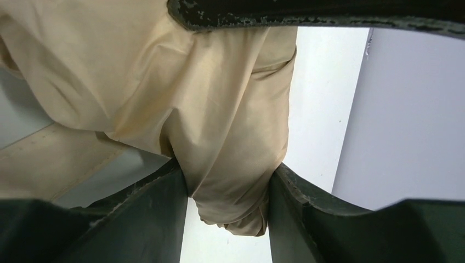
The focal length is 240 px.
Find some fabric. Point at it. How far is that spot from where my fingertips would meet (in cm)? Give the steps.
Where the fingertips would meet: at (226, 159), depth ≈ 14.9 cm
Fabric: at (181, 90), depth ≈ 9.3 cm
Ahead = object depth - fingertip depth = 9.3 - 14.9 = -5.6 cm
Right of the fingertips ≈ -1.7 cm
Down from the fingertips ≈ -3.4 cm
Total distance = √(ahead² + right² + down²) = √((-5.6)² + (-1.7)² + (-3.4)²) = 6.8 cm
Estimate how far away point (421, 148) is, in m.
0.490
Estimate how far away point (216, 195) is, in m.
0.119
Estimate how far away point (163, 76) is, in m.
0.094
